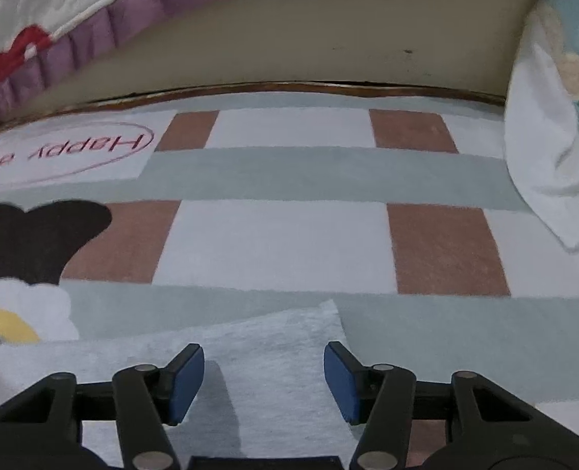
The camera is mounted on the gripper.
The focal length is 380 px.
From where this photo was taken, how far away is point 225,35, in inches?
13.0 inches.
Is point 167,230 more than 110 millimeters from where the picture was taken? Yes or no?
Yes.
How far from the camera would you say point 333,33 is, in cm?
32.4 centimeters.
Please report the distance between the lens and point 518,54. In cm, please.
29.1 centimeters.
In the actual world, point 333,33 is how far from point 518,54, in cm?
18.3 centimeters.
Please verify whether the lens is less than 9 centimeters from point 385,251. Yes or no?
No.
